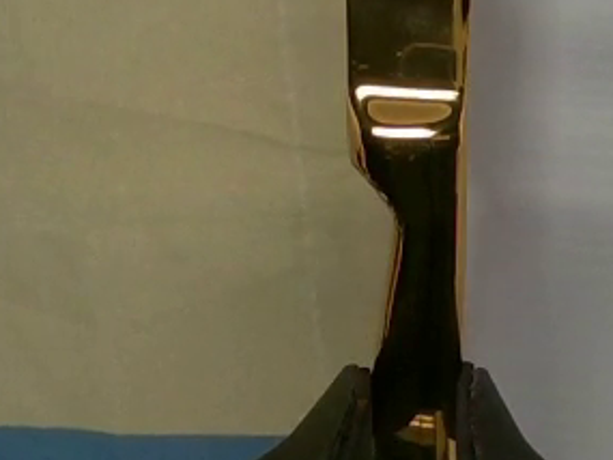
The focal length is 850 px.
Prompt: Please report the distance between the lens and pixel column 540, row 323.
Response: The camera is 17.4 centimeters from pixel column 540, row 323.

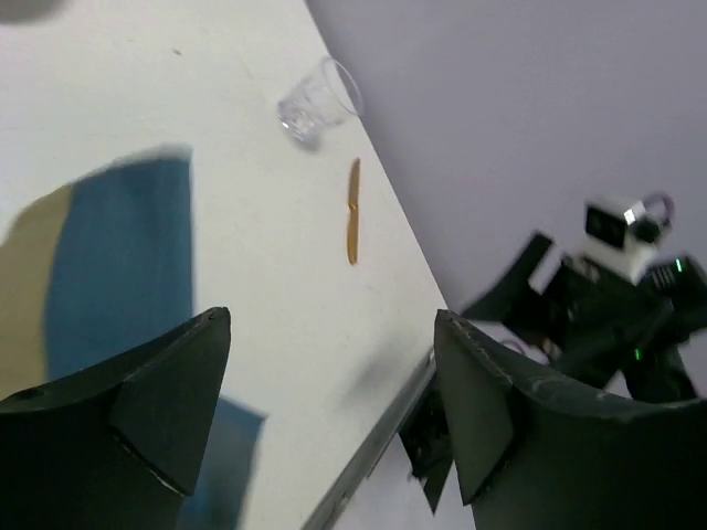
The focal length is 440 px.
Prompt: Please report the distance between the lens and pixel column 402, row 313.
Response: The camera is 67.6 centimeters from pixel column 402, row 313.

